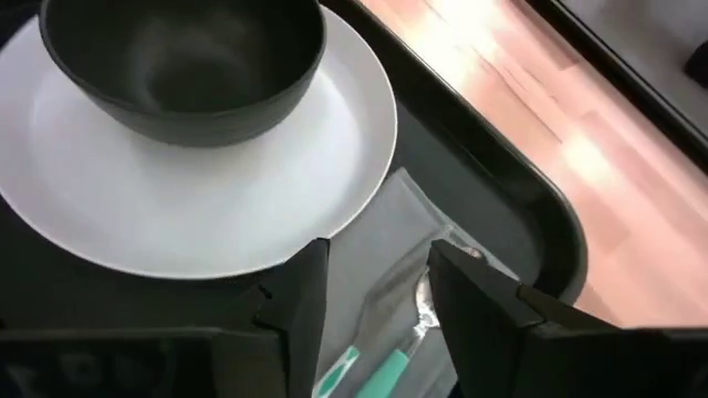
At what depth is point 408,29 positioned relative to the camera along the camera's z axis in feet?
1.23

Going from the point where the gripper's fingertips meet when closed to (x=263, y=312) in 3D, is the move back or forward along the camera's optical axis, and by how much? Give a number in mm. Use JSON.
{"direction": "back", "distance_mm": 46}

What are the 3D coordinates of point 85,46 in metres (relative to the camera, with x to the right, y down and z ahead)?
(-0.152, -0.085, 0.203)

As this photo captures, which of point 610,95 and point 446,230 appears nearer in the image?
point 446,230

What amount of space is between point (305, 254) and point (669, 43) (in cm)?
315.8

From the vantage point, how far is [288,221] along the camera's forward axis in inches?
9.53

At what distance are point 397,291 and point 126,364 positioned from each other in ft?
0.69

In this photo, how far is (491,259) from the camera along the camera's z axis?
26.3cm

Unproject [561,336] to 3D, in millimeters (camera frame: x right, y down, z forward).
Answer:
(31, 21, 53)

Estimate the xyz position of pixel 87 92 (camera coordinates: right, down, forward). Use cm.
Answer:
(-12.7, -5.0, 17.1)

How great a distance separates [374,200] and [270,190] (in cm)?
7.3

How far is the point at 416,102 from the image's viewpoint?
0.33 meters

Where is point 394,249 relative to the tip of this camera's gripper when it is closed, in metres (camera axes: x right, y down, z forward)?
(0.019, 0.018, 0.138)

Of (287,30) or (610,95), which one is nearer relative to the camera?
(287,30)

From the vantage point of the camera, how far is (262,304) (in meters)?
0.07

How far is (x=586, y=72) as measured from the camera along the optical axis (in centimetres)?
40.7

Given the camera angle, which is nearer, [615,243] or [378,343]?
[378,343]

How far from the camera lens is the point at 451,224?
0.27 meters

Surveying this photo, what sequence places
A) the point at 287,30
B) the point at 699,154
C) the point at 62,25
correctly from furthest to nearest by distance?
1. the point at 699,154
2. the point at 287,30
3. the point at 62,25

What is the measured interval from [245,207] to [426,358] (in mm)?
149

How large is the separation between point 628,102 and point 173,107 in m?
0.46

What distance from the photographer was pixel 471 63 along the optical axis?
0.37 metres

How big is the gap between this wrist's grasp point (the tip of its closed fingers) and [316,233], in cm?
13.0

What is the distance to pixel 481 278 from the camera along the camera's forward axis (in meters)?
0.08

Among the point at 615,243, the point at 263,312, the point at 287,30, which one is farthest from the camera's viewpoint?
the point at 615,243

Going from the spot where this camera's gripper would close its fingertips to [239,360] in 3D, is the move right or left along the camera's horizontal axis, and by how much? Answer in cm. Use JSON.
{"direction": "left", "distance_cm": 2.3}

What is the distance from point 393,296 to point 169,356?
20.8cm
